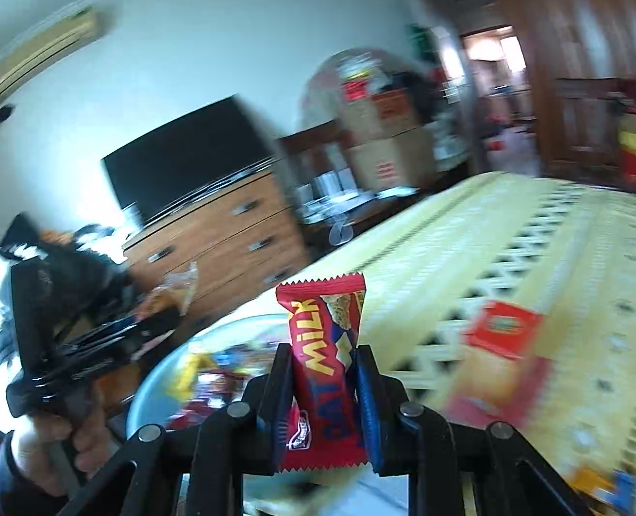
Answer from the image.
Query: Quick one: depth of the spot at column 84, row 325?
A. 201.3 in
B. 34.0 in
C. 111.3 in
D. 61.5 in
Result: B
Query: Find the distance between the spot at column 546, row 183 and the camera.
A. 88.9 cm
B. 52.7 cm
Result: A
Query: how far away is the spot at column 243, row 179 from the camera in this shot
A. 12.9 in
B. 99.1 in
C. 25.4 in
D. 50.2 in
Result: D
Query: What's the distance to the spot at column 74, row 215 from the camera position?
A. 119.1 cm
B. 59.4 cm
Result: A
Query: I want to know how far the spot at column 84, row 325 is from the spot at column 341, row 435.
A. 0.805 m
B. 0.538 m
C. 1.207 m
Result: C
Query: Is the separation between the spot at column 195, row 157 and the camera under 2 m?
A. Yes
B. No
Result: A
